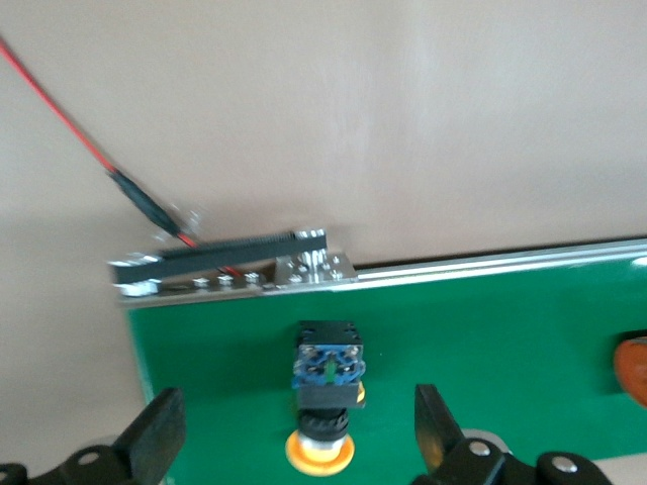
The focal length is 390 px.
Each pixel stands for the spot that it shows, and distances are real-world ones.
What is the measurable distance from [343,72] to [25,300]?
0.896ft

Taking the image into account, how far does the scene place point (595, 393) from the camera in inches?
10.18

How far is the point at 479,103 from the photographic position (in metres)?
0.277

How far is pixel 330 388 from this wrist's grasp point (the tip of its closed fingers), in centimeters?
3.1

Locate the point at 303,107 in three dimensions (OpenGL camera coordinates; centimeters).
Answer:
(-1.6, 9.4, -26.5)

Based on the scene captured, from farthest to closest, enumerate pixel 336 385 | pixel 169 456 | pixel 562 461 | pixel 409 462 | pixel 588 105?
pixel 588 105
pixel 409 462
pixel 336 385
pixel 169 456
pixel 562 461

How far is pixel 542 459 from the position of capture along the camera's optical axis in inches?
3.90

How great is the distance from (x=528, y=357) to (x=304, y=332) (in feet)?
0.475

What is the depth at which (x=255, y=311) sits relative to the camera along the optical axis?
222 mm

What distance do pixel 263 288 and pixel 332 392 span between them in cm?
6.9

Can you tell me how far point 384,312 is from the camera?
0.230 metres

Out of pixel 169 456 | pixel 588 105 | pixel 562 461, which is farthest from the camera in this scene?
pixel 588 105

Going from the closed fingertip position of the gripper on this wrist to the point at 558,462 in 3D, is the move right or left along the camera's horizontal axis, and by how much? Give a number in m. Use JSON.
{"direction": "right", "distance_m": 0.068}

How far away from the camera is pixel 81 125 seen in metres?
0.252

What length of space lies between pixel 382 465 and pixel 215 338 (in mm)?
137

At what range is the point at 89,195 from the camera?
263 mm

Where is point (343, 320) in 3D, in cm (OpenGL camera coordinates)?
(1.0, -4.3, -22.8)

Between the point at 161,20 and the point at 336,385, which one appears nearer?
the point at 336,385

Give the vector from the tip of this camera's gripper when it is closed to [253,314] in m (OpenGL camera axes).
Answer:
(-0.031, 0.024, -0.058)

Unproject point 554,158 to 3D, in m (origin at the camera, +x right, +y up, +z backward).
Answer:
(0.171, 0.067, -0.292)

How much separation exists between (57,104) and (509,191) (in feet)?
1.039

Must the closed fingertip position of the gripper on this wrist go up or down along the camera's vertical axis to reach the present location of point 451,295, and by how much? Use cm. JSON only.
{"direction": "up", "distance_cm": 3.3}

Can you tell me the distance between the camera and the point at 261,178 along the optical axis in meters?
0.272

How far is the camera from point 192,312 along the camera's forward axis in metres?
0.219

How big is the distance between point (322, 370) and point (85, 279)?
0.191 meters

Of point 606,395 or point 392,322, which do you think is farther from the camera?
point 606,395
